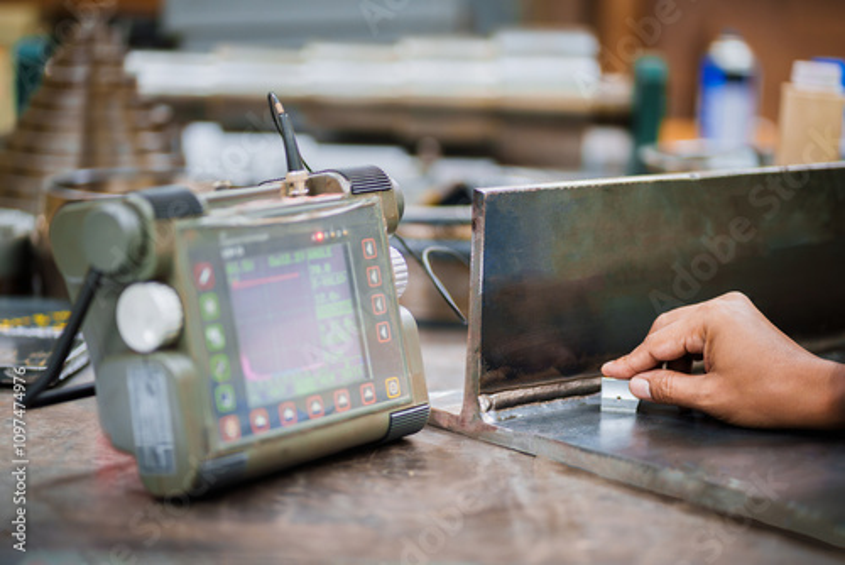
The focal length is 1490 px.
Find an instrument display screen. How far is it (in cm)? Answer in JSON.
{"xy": [296, 320], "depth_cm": 112.1}
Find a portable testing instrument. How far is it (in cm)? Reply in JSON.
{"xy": [244, 322], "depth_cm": 109.1}
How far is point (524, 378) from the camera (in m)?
1.27
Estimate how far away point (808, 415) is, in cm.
120.8
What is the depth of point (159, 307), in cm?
105.3
